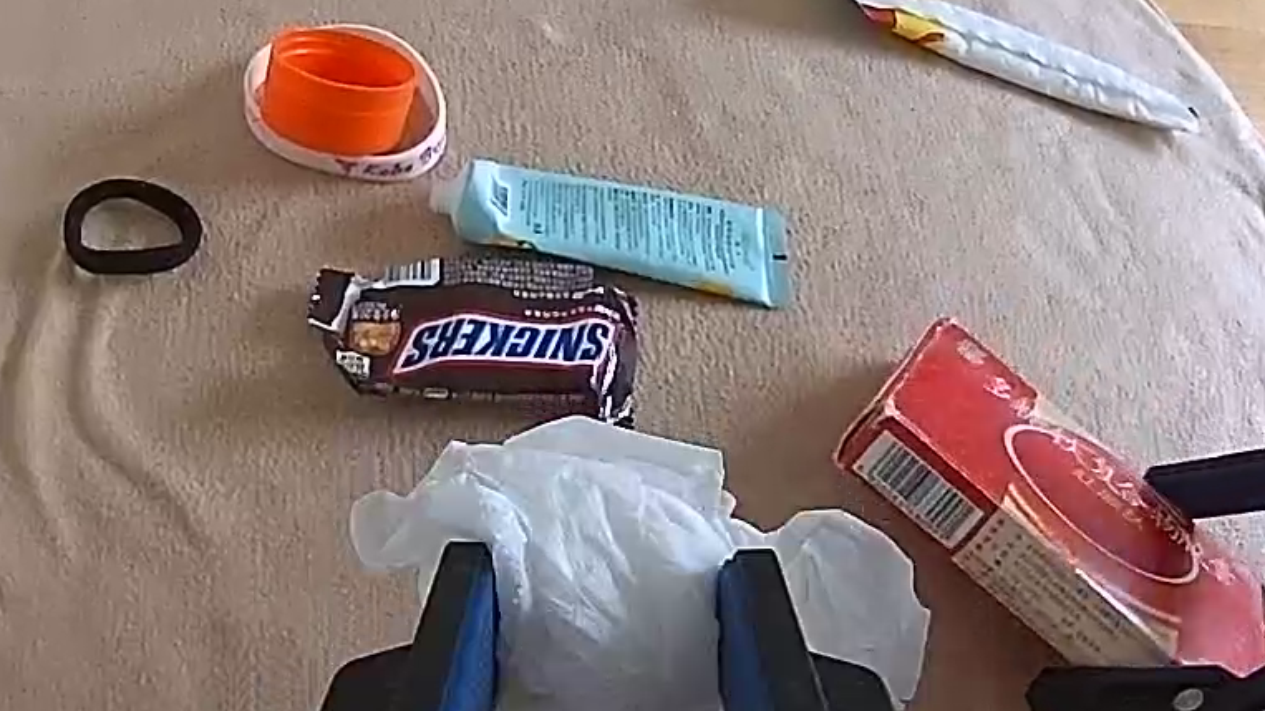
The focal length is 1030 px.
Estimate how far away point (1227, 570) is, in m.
0.24
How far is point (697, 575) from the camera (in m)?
0.12
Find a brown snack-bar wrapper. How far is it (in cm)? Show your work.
Position in the image: (474, 324)
Opposite edges: (308, 310), (638, 347)
Apparent span = sqrt((638 - 308)^2 + (347 - 310)^2) = 332 px
Real span ≈ 8.6 cm
Depth = focal length * real span / apparent span = 1030 * 8.6 / 332 = 26.7 cm
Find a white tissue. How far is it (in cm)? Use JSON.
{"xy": [612, 532], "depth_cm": 11.6}
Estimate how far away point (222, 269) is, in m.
0.27
